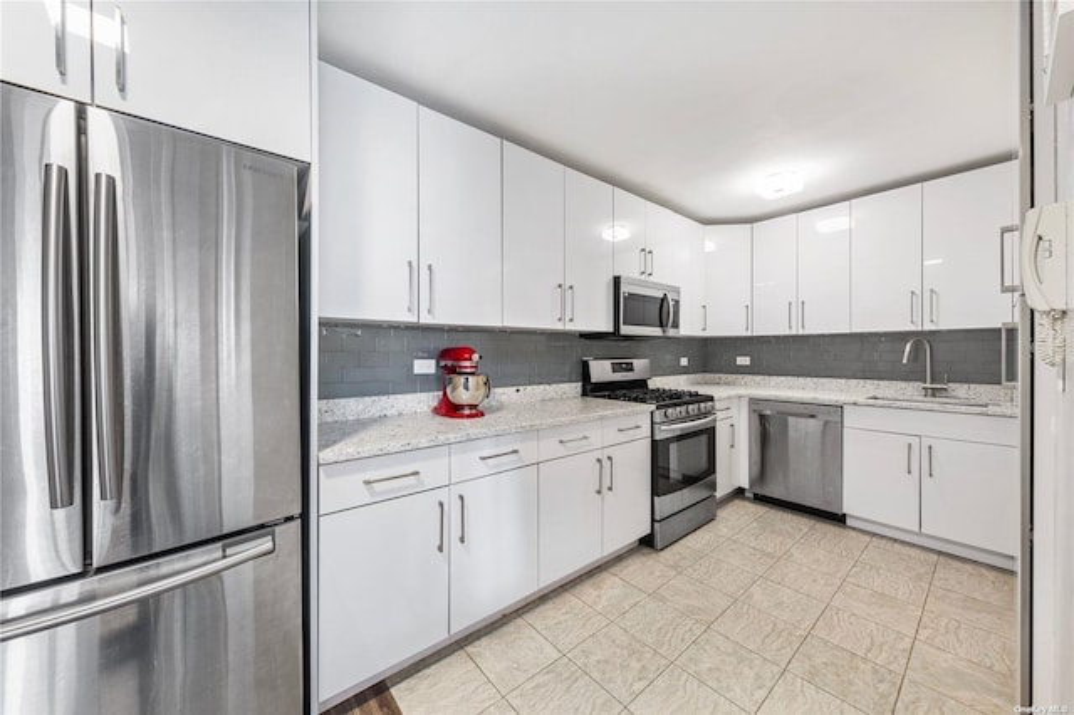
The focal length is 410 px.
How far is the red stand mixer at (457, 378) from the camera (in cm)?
203.3
